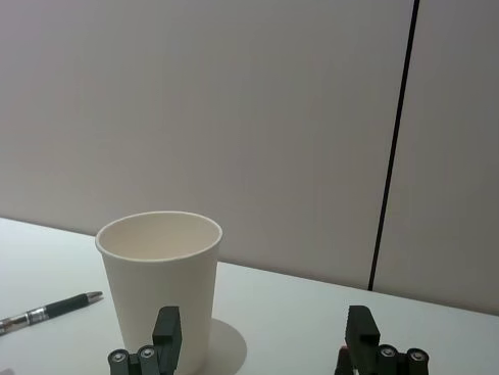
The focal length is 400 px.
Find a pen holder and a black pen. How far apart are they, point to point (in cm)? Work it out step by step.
Pen holder: at (159, 286), depth ≈ 25.8 cm
Black pen: at (12, 324), depth ≈ 35.8 cm
Offset in the image plane ≈ 16.0 cm
Depth offset = 35.8 - 25.8 = 10.0 cm
Distance = sqrt(offset in the image plane^2 + depth offset^2) = sqrt(16.0^2 + 10.0^2) = 18.9 cm
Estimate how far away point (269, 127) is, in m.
0.409
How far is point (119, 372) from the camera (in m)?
0.140
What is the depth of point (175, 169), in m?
0.470
